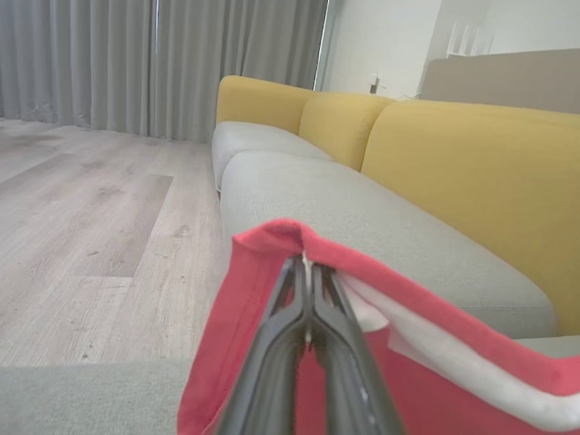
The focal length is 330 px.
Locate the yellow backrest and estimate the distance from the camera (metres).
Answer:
[548, 204], 0.661 metres

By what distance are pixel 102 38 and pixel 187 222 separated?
248.7cm

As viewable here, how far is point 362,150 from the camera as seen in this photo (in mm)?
1573

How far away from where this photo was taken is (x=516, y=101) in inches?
44.50

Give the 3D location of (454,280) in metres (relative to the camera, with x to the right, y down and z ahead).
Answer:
(0.279, 0.107, 0.539)

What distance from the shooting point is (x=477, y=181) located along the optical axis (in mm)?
859

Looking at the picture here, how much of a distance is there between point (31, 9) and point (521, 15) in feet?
11.746

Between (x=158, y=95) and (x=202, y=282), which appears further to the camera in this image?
(x=158, y=95)

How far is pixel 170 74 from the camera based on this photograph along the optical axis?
10.518ft

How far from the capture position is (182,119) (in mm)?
3357

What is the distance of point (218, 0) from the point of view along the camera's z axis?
10.121ft

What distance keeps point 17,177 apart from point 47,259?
36.50 inches

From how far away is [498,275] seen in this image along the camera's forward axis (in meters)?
0.585

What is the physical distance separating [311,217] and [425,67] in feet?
4.611

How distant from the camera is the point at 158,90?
322.5 cm

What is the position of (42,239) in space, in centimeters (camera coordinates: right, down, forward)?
(-84.8, 7.7, 114.3)

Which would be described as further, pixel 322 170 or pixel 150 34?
pixel 150 34

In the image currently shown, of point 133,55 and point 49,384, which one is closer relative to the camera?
point 49,384
